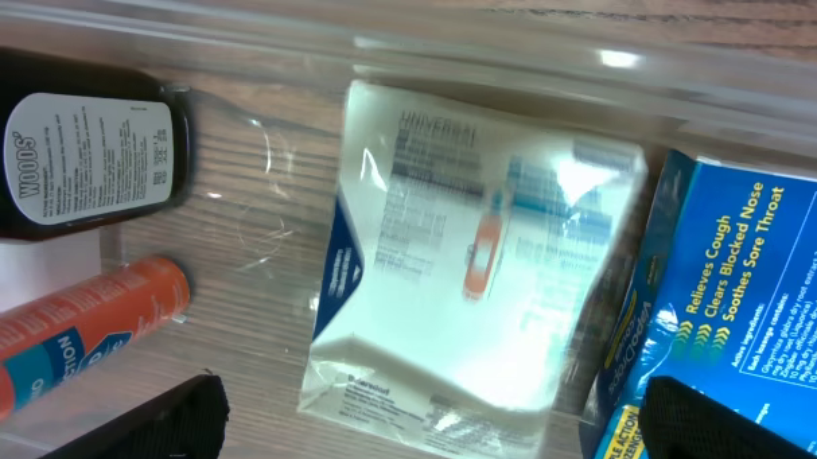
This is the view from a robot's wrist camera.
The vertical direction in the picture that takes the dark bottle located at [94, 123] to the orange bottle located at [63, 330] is down.
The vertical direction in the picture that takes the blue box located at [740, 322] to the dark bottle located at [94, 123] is up.
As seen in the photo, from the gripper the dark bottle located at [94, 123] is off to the left.
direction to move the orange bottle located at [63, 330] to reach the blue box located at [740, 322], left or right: right
